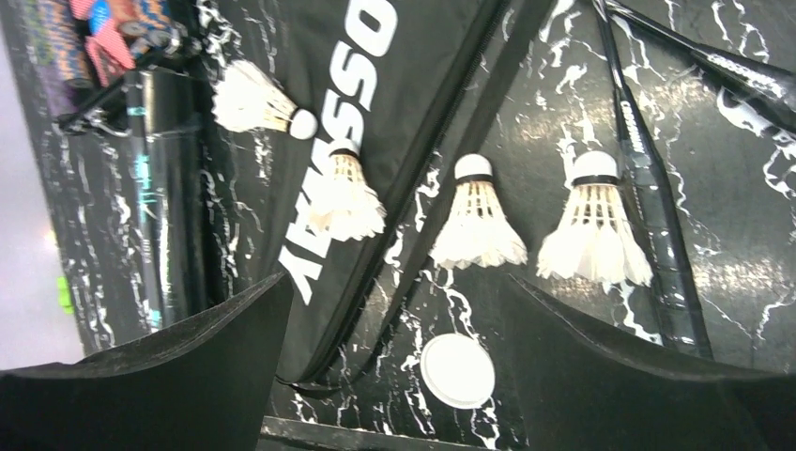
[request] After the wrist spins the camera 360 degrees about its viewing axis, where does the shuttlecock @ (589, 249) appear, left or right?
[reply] Right
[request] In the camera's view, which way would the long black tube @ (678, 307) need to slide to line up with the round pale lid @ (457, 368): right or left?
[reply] Left
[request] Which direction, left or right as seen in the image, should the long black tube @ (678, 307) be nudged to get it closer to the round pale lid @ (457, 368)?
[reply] Left
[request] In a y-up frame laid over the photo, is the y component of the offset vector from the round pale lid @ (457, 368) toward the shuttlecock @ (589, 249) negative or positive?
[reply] Positive
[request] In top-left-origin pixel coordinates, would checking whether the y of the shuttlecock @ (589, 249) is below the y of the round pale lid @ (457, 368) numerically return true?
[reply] Yes
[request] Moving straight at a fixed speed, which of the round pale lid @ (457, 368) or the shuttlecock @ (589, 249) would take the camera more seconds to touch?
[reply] The round pale lid
